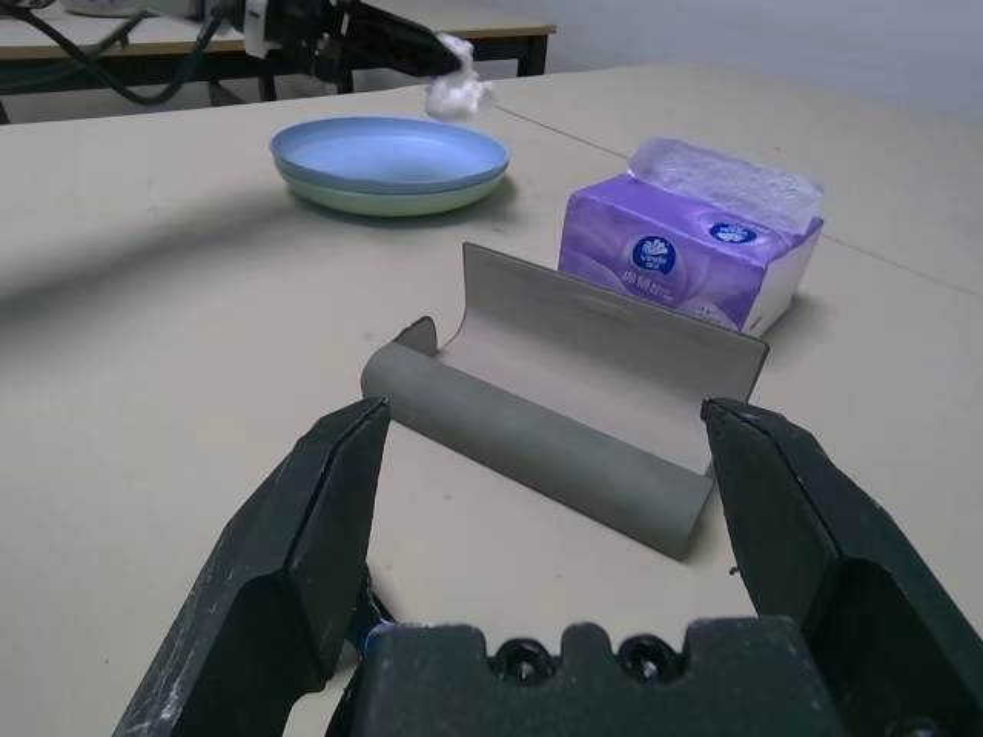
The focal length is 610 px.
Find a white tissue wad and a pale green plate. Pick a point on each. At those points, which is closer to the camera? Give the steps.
White tissue wad: pixel (779, 200), depth ≈ 32.1 cm
Pale green plate: pixel (380, 206), depth ≈ 43.4 cm
Depths: 32.1 < 43.4
Answer: white tissue wad
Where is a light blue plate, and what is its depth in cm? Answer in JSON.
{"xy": [346, 154], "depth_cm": 53.8}
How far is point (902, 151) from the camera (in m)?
0.727
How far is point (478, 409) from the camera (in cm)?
24.5
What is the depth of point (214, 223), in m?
0.427
